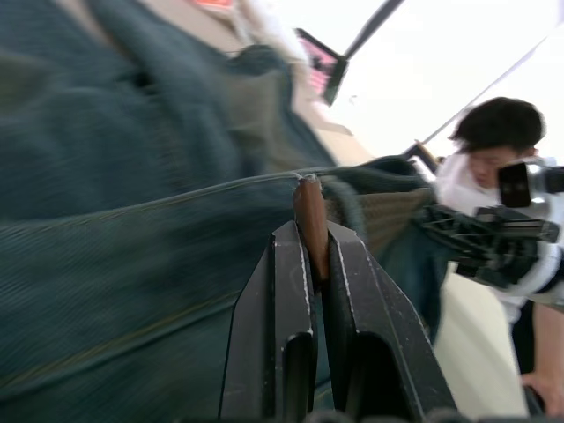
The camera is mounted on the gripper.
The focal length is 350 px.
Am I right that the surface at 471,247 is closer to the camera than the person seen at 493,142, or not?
Yes
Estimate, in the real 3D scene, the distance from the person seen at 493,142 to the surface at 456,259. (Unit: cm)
75.5 centimeters
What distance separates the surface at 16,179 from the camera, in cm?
11.1 centimeters
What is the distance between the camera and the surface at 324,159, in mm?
390 millimeters
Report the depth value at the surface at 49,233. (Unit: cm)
10.4 centimeters
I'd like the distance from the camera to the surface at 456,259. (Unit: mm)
273 millimeters
